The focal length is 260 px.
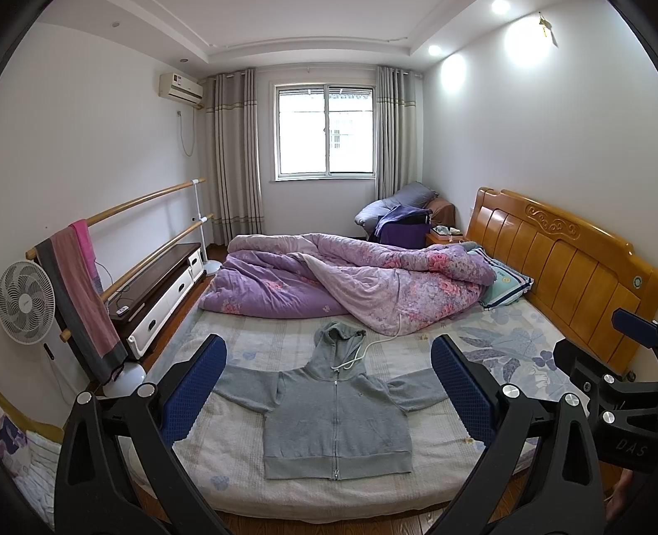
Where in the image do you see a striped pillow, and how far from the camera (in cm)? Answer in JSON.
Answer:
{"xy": [506, 284], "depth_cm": 130.7}

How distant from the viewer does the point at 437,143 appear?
2.780 metres

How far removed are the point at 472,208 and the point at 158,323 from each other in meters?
3.049

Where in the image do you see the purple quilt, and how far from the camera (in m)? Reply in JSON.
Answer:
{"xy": [350, 284], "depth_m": 1.296}

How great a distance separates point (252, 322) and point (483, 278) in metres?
1.246

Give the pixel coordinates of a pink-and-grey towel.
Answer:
(80, 297)

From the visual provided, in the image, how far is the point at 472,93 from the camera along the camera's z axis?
1.759 meters

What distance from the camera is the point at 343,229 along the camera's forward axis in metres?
3.614

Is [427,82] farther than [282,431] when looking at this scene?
Yes

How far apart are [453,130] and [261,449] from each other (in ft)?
10.354

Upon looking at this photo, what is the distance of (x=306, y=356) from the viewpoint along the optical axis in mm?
1016

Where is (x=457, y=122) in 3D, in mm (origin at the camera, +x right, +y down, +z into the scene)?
(1406, -1583, 2213)

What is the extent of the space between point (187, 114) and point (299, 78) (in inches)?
62.49

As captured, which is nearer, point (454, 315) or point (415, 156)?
point (454, 315)

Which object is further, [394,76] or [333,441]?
[394,76]

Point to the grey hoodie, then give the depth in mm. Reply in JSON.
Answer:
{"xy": [336, 417], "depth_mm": 740}

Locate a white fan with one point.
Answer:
(24,303)

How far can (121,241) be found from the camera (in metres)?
1.623

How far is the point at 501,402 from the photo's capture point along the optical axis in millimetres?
69

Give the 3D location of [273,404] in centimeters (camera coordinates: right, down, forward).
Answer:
(-19.3, 47.4, 78.0)

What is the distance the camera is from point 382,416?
0.733 metres

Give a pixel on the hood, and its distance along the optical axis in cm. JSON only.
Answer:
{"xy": [338, 336], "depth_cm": 110.6}

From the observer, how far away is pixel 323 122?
317.2cm
